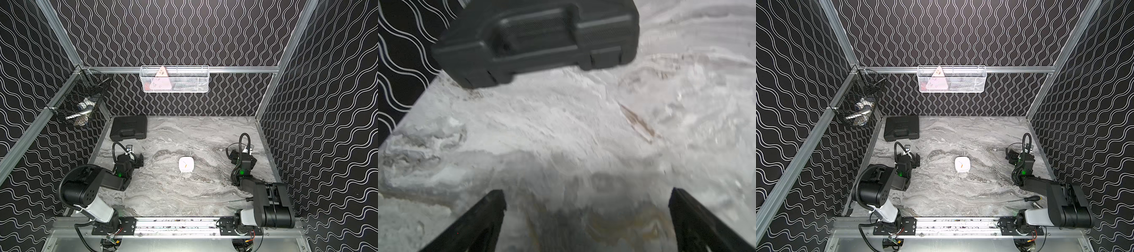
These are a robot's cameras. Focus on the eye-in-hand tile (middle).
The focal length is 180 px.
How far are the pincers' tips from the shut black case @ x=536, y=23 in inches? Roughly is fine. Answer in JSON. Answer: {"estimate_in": 7}
